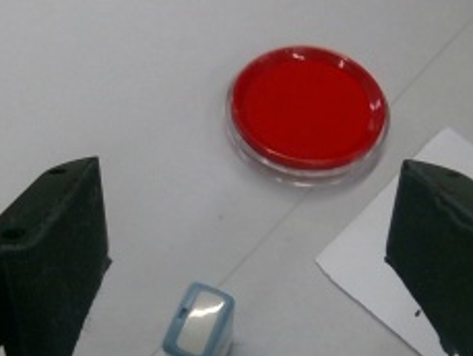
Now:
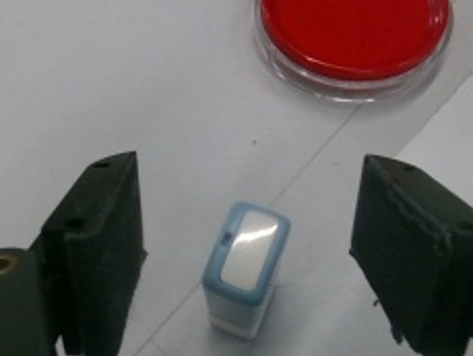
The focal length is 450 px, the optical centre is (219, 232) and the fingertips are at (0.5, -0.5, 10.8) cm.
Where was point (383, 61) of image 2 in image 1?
[330, 153]
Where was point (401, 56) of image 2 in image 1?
[346, 150]
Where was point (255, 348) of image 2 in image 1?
out of view
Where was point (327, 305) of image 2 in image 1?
out of view
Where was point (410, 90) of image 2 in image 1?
[353, 178]
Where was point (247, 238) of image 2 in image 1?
[199, 314]
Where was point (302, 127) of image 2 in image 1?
[261, 205]
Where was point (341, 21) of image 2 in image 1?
[297, 118]
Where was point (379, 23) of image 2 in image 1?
[328, 121]
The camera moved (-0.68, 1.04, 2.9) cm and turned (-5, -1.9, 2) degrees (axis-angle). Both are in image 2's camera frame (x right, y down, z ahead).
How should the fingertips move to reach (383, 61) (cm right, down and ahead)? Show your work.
In image 1: (330, 153)
Lens distortion: small
Corrected for the turn = (330, 153) rotated by (5, 1.9, -2) degrees = (345, 107)
Disparity in y = 107 - 61 = 46 px
Pixels from centre = 107 - 232 = -125 px
Depth = (focal length * move down - pixels from centre * move ahead) / disparity = (450 * 1.04 - (-125) * 2.9) / 46 = (468 - (-362.5)) / 46 = 830.5 / 46 = 18.1 cm
Right of the camera = (x - centre x) * depth / focal length = (383 - 219) * 18.1 / 450 = 6.6 cm
Down from the camera = (y - centre y) * depth / focal length = (61 - 232) * 18.1 / 450 = -6.9 cm
Offset = (right, down, depth) - fingertips = (6.6, -6.9, 18.1) - (0.5, -0.5, 10.8) = (6.1, -6.4, 7.3) cm
Is that point where the fingertips would close? no
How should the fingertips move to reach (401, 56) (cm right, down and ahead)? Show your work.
In image 1: (346, 150)
Lens distortion: small
Corrected for the turn = (346, 150) rotated by (5, 1.9, -2) degrees = (361, 103)
Disparity in y = 103 - 56 = 47 px
Pixels from centre = 103 - 232 = -129 px
Depth = (focal length * move down - pixels from centre * move ahead) / disparity = (450 * 1.04 - (-129) * 2.9) / 47 = (468 - (-374.1)) / 47 = 842.1 / 47 = 17.9 cm
Right of the camera = (x - centre x) * depth / focal length = (401 - 219) * 17.9 / 450 = 7.2 cm
Down from the camera = (y - centre y) * depth / focal length = (56 - 232) * 17.9 / 450 = -7.0 cm
Offset = (right, down, depth) - fingertips = (7.2, -7.0, 17.9) - (0.5, -0.5, 10.8) = (6.7, -6.5, 7.1) cm
Is that point where the fingertips would close? no
